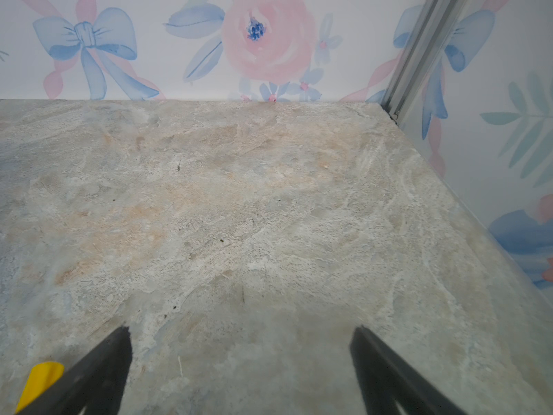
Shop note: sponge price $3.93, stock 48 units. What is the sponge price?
The sponge price is $3.93.
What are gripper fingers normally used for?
Grasping and holding objects
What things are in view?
Stone-look surface, floral panels, metallic corner strip, gripper fingers, yellow object
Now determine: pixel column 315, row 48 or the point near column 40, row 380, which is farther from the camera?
pixel column 315, row 48
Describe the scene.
A mottled grey and beige stone-look surface fills most of the view, with pale panels behind it and to the right printed with flowers, leaves and blue bows. Two dark, blurry gripper fingers reach in from the bottom edge. A small part of something yellow shows at the bottom left.
